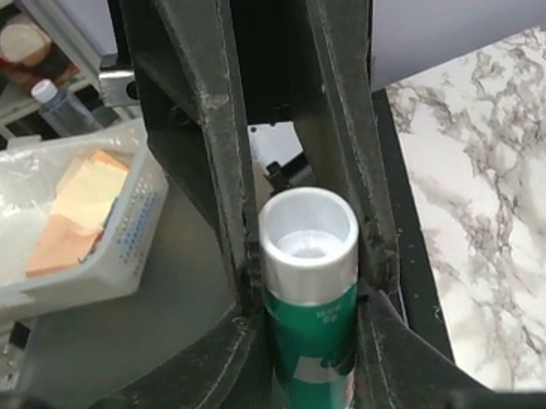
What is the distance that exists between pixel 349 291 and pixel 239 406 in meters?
0.04

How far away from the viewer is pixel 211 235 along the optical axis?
777mm

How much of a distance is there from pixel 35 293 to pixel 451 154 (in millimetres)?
529

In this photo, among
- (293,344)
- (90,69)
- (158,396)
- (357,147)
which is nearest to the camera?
(158,396)

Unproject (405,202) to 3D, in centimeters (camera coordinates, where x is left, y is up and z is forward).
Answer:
(-15.1, 0.3, 65.6)

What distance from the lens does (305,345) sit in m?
0.13

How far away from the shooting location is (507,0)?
0.76 meters

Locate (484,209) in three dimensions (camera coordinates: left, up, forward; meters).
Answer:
(-0.221, -0.005, 0.594)

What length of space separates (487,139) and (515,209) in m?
0.11

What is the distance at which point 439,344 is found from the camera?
0.53 metres

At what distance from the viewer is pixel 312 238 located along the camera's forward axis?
4.64 inches

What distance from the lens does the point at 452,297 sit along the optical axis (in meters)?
0.55

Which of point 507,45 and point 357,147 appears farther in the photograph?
point 507,45

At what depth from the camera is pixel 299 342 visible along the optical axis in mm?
127

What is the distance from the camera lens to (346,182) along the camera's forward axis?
0.11 metres

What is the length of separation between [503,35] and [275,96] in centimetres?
73.1

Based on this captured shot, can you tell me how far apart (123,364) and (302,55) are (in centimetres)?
63.6

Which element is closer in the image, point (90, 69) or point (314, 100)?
point (314, 100)

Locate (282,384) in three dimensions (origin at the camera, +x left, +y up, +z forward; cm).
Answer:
(-0.3, -4.4, 14.3)

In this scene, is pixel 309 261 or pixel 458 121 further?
pixel 458 121

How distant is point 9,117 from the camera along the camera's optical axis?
255.7 cm

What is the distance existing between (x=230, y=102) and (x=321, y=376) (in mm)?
67

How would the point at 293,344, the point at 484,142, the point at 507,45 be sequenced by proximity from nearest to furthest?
the point at 293,344 → the point at 484,142 → the point at 507,45
